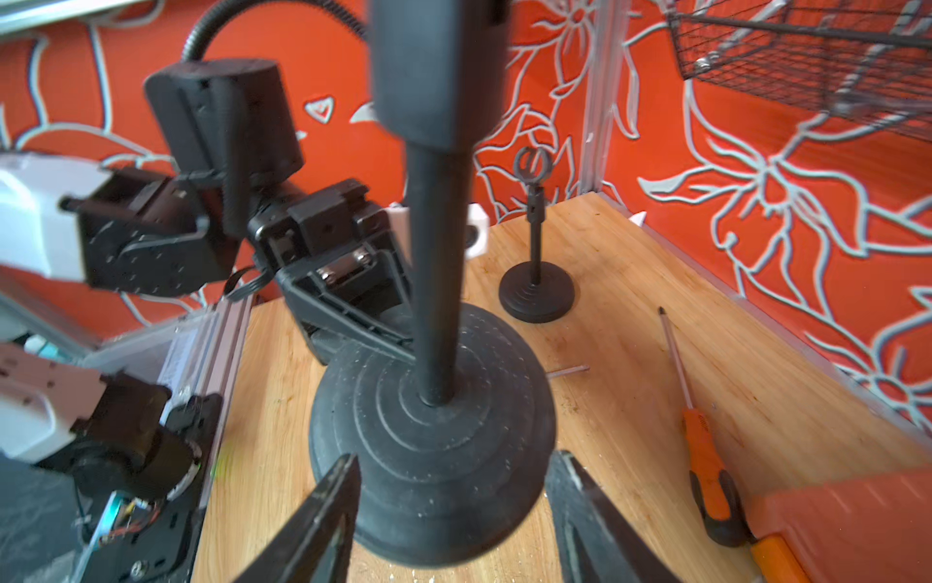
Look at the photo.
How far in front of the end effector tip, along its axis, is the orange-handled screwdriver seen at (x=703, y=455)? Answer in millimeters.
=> 149 mm.
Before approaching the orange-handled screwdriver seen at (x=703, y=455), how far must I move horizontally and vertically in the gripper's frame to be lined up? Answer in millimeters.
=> Right 233 mm, down 186 mm.
